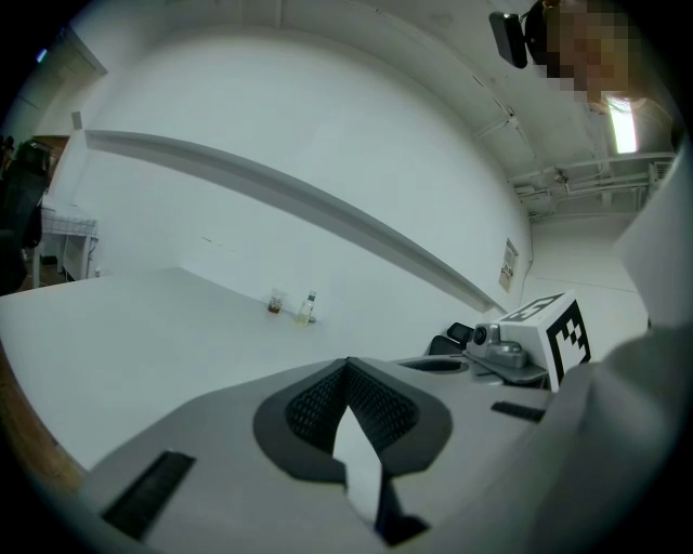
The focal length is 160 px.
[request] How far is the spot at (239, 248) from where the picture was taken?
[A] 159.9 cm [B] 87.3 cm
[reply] [B]
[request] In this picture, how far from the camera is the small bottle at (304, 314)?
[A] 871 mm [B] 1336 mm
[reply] [A]
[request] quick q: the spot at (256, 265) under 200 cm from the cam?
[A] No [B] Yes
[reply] [B]
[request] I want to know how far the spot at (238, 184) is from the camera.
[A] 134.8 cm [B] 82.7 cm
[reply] [B]
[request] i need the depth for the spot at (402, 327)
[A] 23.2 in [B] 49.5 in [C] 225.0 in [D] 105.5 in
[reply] [B]
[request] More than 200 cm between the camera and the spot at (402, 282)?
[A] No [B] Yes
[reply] [A]
